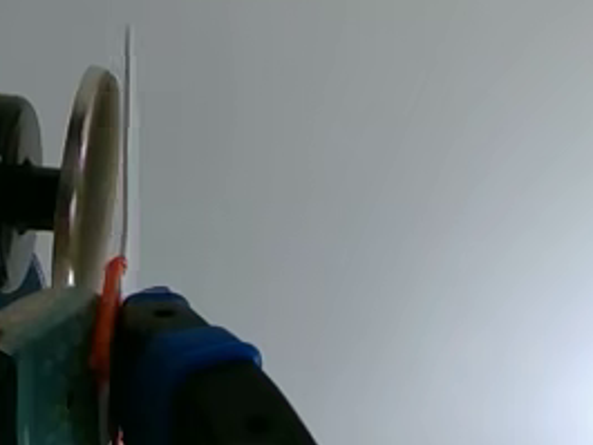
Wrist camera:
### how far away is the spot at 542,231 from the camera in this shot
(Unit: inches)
61 in

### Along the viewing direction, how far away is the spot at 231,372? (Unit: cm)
10 cm

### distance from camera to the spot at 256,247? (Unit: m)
1.59 m

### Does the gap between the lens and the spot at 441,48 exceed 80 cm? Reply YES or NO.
YES

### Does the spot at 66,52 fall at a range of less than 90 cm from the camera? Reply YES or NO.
NO

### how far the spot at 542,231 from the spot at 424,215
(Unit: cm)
21 cm

